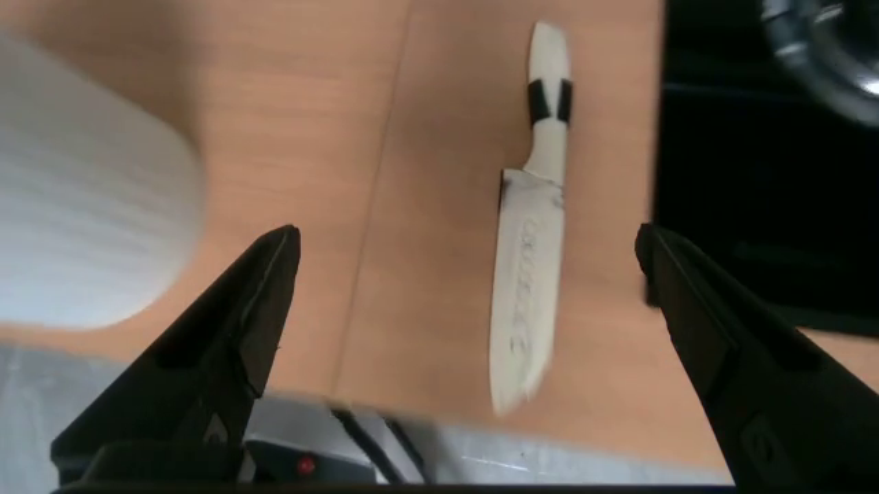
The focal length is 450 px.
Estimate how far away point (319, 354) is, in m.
0.322
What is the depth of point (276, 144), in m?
0.367
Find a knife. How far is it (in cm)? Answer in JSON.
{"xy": [529, 275], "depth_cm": 31.2}
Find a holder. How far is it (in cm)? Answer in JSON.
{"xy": [83, 206], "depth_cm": 24.9}
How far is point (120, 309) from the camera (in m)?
0.321
